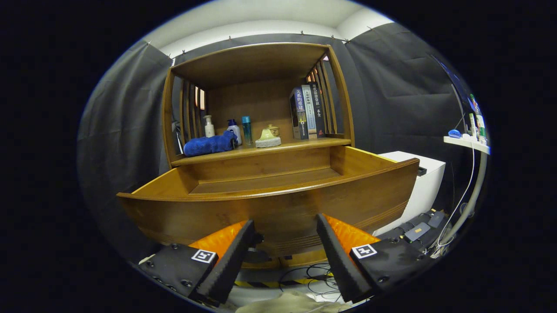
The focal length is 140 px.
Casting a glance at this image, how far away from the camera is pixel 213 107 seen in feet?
2.07

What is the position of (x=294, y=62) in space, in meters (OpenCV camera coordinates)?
(0.049, -0.464, 0.437)

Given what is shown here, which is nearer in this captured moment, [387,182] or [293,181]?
[387,182]

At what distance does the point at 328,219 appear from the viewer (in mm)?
128

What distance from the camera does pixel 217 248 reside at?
0.08 meters

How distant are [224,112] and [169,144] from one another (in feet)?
1.28

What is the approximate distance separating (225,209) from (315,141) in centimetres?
34.2

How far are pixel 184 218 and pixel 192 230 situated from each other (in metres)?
0.02

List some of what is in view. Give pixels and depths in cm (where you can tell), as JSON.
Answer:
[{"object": "white box", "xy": [424, 182]}, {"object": "blue cloth", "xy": [209, 144], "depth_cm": 40.5}, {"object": "pale ornament", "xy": [268, 138], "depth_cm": 39.8}, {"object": "drawer", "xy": [270, 208], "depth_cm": 13.2}, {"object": "countertop", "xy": [300, 145], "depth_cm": 35.9}, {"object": "small dark knob", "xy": [257, 238]}]

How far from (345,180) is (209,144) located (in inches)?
16.09

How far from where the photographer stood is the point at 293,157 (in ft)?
1.54

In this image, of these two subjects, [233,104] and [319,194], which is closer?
[319,194]

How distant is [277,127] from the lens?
2.269ft

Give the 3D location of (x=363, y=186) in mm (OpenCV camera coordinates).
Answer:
(89, 31, 139)

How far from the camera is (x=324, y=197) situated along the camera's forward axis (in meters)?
0.14

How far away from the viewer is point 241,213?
13.1 centimetres

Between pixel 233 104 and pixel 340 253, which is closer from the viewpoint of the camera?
pixel 340 253

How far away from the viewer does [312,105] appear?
0.51 meters
